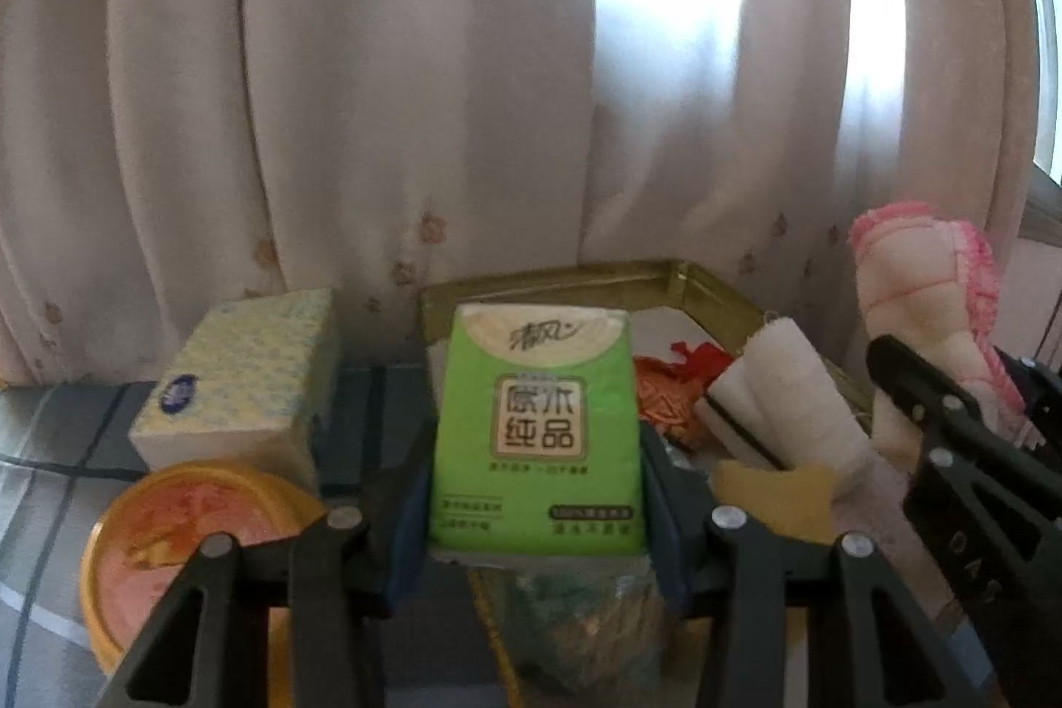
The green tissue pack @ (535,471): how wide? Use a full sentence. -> A gripper closing on the green tissue pack @ (535,471) needs an opening of about 4.8 centimetres.
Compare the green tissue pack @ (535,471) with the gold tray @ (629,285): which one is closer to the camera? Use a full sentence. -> Of the two, the green tissue pack @ (535,471) and the gold tray @ (629,285), the one nearest the camera is the green tissue pack.
